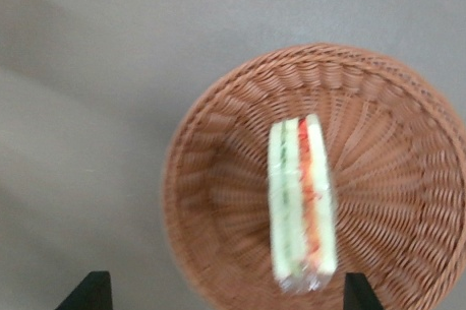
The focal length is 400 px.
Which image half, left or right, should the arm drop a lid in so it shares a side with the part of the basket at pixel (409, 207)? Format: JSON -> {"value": "right"}
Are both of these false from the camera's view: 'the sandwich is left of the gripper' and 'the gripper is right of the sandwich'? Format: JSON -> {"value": "yes"}
